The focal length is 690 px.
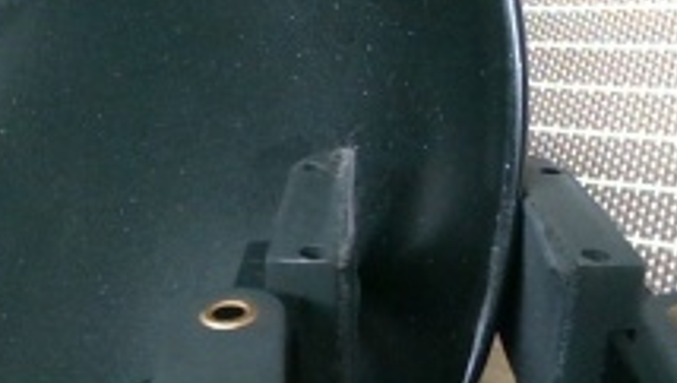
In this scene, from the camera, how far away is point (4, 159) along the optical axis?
18.8 centimetres

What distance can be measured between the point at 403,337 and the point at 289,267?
0.028 meters

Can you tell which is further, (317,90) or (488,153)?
(317,90)

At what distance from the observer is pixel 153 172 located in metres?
0.165

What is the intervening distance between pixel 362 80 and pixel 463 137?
0.110 ft

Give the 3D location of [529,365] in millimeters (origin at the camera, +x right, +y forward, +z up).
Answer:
(23, 81, -21)

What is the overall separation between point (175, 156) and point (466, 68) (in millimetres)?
88

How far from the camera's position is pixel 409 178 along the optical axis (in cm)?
10.5

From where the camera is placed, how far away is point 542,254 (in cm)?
7.7

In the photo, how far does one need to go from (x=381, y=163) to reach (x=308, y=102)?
0.030 meters

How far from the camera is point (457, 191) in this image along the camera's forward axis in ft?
0.312

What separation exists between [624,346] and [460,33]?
0.050m

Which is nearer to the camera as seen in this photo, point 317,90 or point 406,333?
point 406,333

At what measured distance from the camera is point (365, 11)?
0.413ft

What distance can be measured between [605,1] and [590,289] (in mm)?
126

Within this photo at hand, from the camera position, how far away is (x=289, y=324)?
0.073 meters

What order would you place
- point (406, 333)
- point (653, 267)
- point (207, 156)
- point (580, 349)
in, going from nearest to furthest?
point (580, 349), point (406, 333), point (653, 267), point (207, 156)

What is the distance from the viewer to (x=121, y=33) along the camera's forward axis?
18.0cm

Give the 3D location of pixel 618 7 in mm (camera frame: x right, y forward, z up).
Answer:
(71, 171, 47)

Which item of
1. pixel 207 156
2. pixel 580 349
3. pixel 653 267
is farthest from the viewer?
pixel 207 156

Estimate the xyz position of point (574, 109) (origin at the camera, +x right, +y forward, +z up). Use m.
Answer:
(0.056, 0.161, 0.020)

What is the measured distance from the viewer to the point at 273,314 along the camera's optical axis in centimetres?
7.2
